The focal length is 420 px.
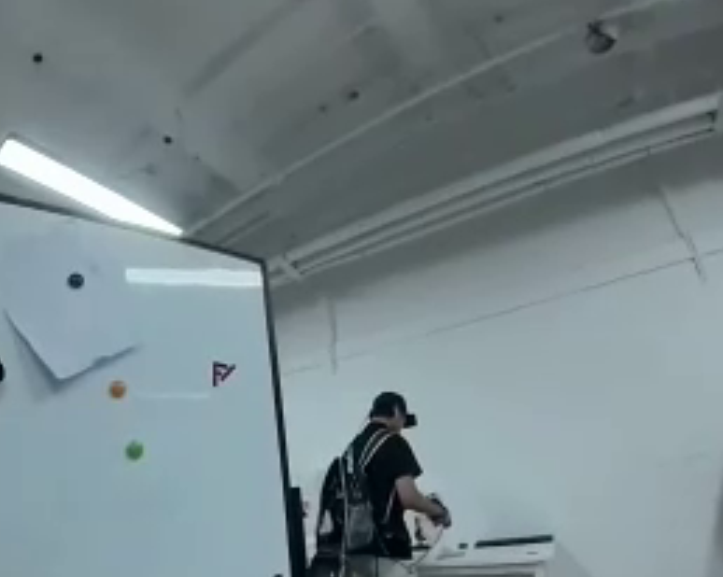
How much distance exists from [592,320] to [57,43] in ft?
12.265

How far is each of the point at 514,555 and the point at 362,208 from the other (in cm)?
257.6

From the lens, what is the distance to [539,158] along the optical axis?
2648mm

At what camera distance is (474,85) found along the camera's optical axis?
295.5 cm

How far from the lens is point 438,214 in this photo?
2934 millimetres

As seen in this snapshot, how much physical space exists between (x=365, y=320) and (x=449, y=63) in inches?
79.14

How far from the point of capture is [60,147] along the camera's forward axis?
2.749 metres

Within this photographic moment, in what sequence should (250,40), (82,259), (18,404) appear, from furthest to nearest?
1. (250,40)
2. (82,259)
3. (18,404)

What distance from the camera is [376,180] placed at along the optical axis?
3.496m

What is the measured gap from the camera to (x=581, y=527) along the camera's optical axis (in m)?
2.277

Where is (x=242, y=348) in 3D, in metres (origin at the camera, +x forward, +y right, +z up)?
(0.921, -0.262, -0.131)

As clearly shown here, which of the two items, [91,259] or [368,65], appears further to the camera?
[368,65]

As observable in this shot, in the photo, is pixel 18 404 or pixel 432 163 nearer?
pixel 18 404

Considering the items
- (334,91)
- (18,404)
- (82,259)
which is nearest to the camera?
(18,404)

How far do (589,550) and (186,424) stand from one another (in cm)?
256.2

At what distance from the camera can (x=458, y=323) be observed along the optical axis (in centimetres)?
312.0

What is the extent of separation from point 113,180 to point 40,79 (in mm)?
1090

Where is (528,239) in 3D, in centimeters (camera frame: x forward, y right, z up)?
(312.9, 116.5, 35.7)

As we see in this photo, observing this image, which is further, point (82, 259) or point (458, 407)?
point (458, 407)

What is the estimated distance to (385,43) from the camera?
2.926 metres

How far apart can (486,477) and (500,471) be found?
0.312ft

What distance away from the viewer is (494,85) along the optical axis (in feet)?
9.793

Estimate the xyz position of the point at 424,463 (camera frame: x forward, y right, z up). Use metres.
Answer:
(2.814, 0.475, -1.157)
